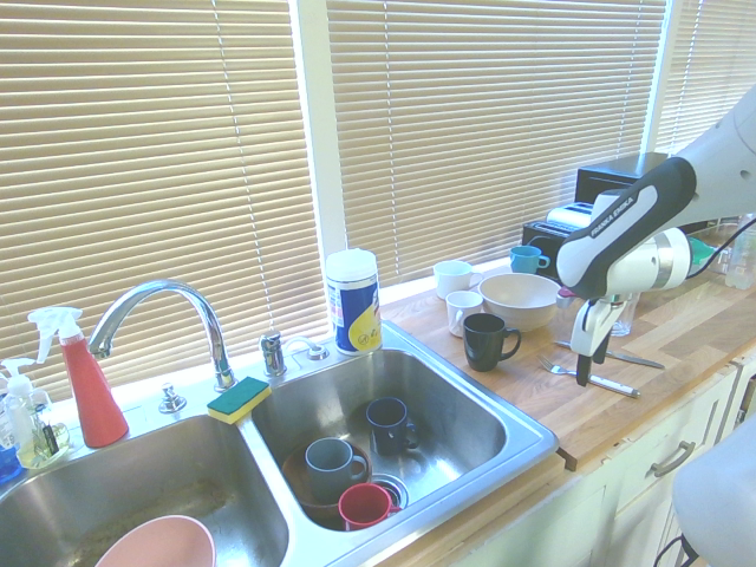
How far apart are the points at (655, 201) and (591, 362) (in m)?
0.373
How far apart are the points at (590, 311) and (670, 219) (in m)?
0.255
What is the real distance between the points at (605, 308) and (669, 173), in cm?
31.0
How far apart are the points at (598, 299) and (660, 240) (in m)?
0.147
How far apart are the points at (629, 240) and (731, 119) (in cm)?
15.5
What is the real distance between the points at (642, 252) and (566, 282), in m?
0.103
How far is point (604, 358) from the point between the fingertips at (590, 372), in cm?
4.4
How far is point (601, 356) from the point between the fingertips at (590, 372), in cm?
4.4
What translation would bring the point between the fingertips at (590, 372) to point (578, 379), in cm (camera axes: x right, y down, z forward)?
-3.6, 0.6, -3.3
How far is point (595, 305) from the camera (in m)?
0.757
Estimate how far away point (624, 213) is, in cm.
55.6
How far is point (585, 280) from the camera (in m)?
0.634
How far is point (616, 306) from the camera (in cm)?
77.7
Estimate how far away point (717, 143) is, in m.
0.464
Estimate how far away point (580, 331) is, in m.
0.749
